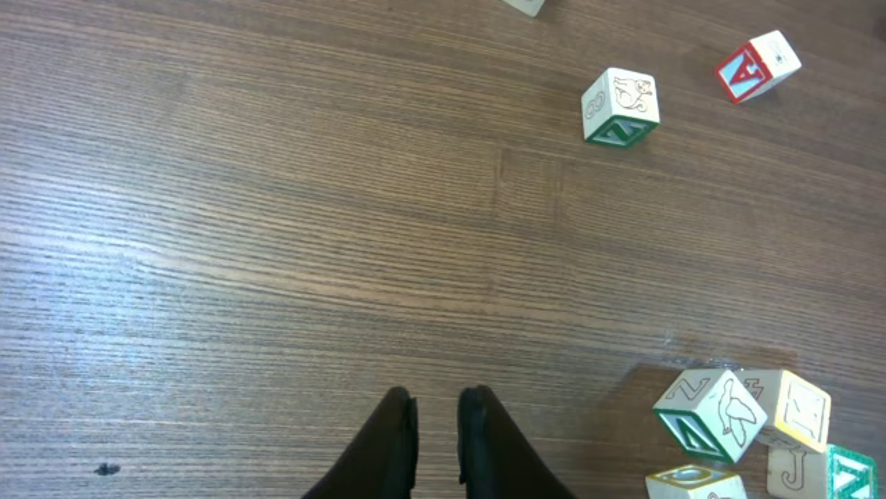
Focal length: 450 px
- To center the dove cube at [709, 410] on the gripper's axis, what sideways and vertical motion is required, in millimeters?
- Aligning the claw with the dove cube at [709, 410] in the gripper's frame takes 121 mm to the right and 81 mm down.
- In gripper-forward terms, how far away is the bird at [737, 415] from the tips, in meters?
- 0.080 m.
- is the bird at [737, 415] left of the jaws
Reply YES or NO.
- NO
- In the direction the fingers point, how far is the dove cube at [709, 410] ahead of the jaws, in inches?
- 3.1 in from the fingertips.
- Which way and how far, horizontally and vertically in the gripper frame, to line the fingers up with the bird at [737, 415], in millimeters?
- The in-plane displacement from the gripper axis to the bird at [737, 415] amounts to 135 mm to the right and 85 mm down.
